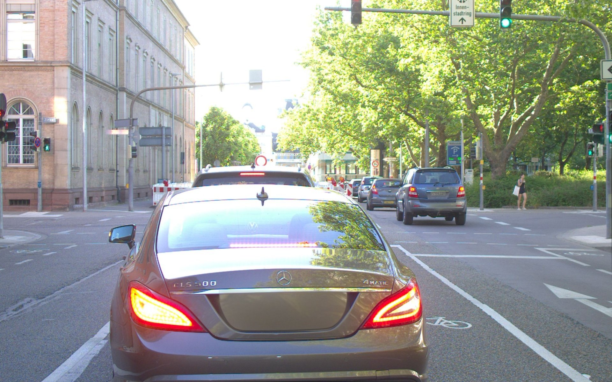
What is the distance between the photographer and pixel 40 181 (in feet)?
146

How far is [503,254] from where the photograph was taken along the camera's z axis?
2144 centimetres

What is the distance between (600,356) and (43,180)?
37466 millimetres

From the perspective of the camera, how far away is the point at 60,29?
44311mm

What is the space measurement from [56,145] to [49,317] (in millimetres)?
33057

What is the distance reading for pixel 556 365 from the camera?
888 centimetres

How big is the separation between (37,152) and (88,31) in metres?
5.68

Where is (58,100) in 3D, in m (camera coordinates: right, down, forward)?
(-9.96, -3.52, 44.30)

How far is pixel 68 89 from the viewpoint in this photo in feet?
145

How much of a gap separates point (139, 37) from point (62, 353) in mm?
50590

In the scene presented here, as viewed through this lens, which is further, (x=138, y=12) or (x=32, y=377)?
(x=138, y=12)

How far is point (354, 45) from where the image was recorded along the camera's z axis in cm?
7066

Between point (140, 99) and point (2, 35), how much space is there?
50.6 ft

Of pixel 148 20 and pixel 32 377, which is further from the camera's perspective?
pixel 148 20

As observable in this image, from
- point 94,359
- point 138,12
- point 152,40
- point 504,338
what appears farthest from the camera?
point 152,40

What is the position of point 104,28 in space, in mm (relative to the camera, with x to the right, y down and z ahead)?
(-9156, -7254, 50109)

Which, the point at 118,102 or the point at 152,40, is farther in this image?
the point at 152,40

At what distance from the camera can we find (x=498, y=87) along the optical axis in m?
53.5

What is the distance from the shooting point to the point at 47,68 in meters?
44.3

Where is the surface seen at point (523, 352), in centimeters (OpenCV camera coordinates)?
(190, 142, 943)

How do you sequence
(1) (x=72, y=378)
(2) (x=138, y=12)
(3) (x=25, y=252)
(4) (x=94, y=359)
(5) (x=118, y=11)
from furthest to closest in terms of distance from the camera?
1. (2) (x=138, y=12)
2. (5) (x=118, y=11)
3. (3) (x=25, y=252)
4. (4) (x=94, y=359)
5. (1) (x=72, y=378)

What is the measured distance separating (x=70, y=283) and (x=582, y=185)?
3635cm

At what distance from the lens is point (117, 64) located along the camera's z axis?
5391cm
